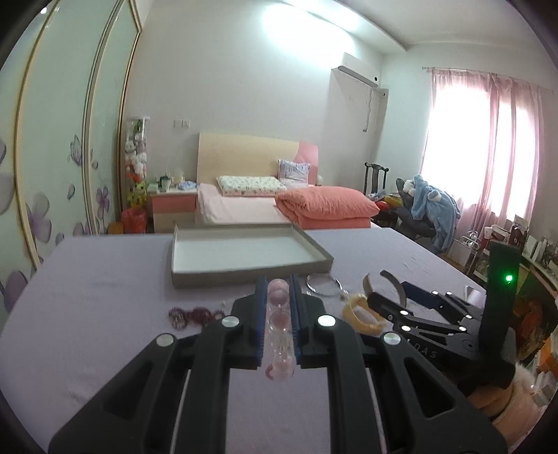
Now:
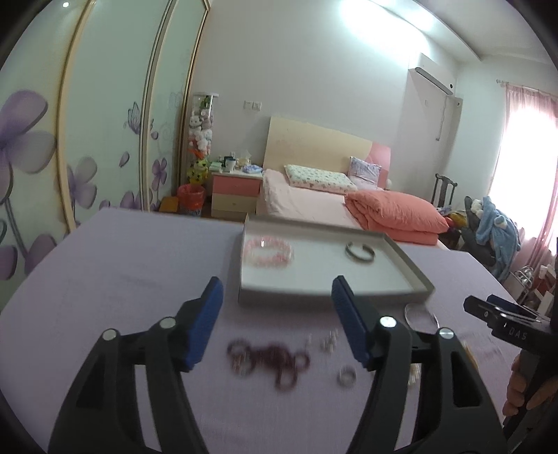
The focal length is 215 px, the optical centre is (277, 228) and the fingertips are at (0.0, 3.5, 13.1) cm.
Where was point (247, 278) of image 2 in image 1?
[177, 267]
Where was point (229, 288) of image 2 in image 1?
[166, 277]
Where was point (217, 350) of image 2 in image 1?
[162, 316]
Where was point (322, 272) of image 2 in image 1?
[237, 257]
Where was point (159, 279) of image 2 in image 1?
[118, 279]
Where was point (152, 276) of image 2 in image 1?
[112, 277]
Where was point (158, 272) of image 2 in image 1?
[116, 274]
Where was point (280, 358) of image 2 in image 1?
[203, 316]
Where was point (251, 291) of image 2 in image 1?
[182, 274]
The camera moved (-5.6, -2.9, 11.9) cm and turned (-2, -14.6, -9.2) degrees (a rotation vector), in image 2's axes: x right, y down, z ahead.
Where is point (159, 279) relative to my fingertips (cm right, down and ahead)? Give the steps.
Match in image 1: (118, 279)
Lens distortion: large, but it has little effect on this depth
With the camera's turn undone = (118, 279) rotated by (2, 14.6, 9.2) degrees = (187, 246)
Shift in y = 246 − 279 = -33 px
Pixels from centre = 246 − 228 = 18 px
Depth = (focal length × move down − pixels from centre × move ahead) / shift = (215 × (-2.9) − 18 × 11.9) / (-33) = (-623.5 − 214.2) / (-33) = -837.7 / (-33) = 25.4 cm
Right of the camera ≈ -16.0 cm
Down from the camera ≈ 7.0 cm
From the fingertips = (right, down, depth) − fingertips = (-16.0, 7.0, 25.4) − (0.0, 3.5, 13.1) = (-16.0, 3.5, 12.3) cm
Between the fingers? no
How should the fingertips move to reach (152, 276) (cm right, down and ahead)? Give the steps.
Match in image 1: (112, 277)
Lens distortion: too large to triangulate
Depth ≈ 26.2 cm
Right of the camera ≈ -17.9 cm
Down from the camera ≈ 6.8 cm
From the fingertips = (right, down, depth) − fingertips = (-17.9, 6.8, 26.2) − (0.0, 3.5, 13.1) = (-17.9, 3.3, 13.1) cm
Between the fingers? no
